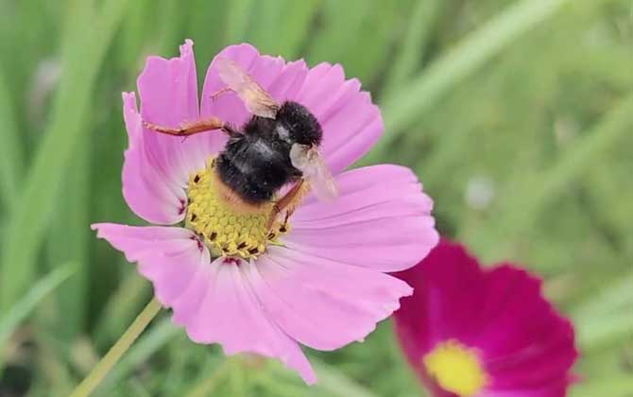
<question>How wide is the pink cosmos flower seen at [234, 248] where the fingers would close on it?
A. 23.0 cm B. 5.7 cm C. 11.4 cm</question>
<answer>B. 5.7 cm</answer>
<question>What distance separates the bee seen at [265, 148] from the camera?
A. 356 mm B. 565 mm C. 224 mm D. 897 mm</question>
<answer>C. 224 mm</answer>
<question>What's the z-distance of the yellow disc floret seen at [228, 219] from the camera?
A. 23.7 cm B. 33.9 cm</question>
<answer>A. 23.7 cm</answer>
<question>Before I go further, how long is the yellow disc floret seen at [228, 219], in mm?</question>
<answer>16 mm</answer>
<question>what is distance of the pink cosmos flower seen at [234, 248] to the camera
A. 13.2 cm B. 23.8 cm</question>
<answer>B. 23.8 cm</answer>
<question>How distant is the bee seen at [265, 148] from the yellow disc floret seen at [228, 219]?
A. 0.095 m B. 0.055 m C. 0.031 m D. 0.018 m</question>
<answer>D. 0.018 m</answer>
